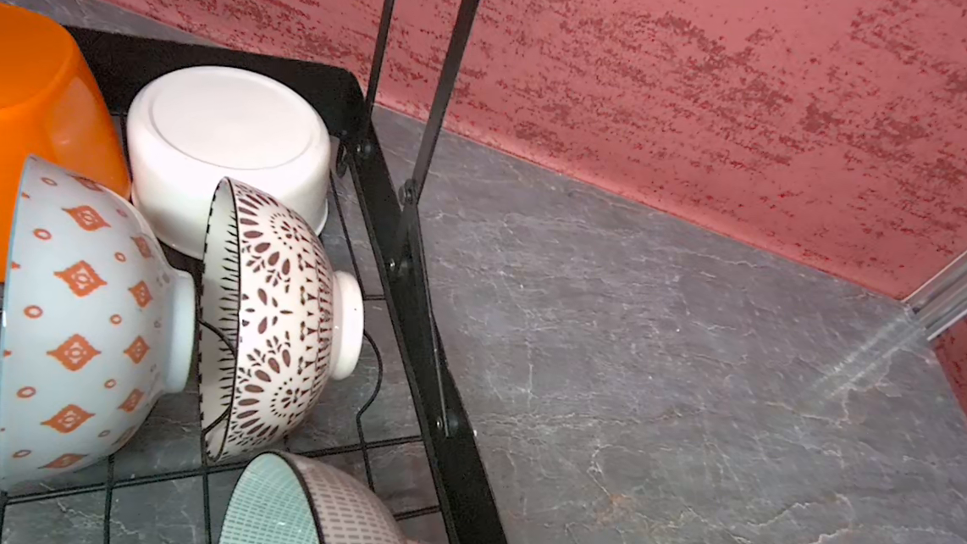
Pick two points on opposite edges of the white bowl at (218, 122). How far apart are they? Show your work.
Physical span ≈ 10.0 cm
Edges: (133, 174), (327, 134)
Apparent span = √((327 - 133)² + (174 - 134)²) = 198 px
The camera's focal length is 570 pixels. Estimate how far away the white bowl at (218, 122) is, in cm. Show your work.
Depth = focal length × physical span / apparent span = 570 × 10.0 / 198 = 28.8 cm
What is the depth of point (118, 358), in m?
0.195
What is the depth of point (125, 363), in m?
0.198
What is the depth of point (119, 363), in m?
0.196
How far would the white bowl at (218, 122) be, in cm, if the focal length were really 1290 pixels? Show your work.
Depth = focal length × physical span / apparent span = 1290 × 10.0 / 198 = 65.2 cm
